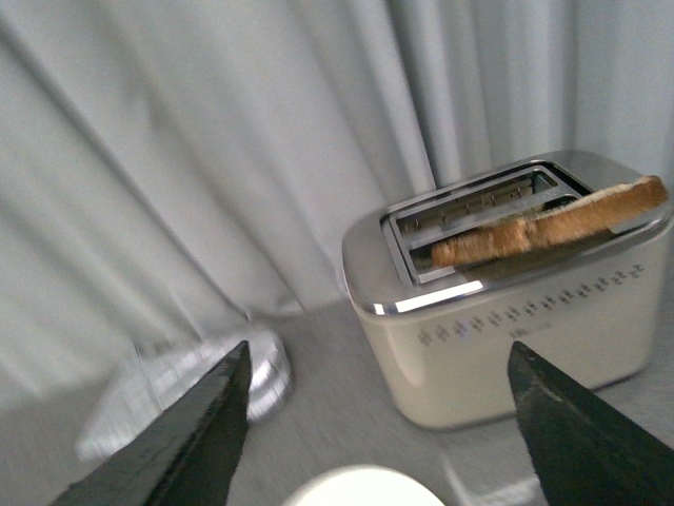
With respect to the fingers, the bread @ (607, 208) is located on the right.
To center on the toaster, the arm must translate right.
Ignoring sideways offset, the toaster is ahead of the fingertips along the gripper's axis by 7 inches.
The bread lies ahead of the gripper tips, along the gripper axis, by 5 inches.
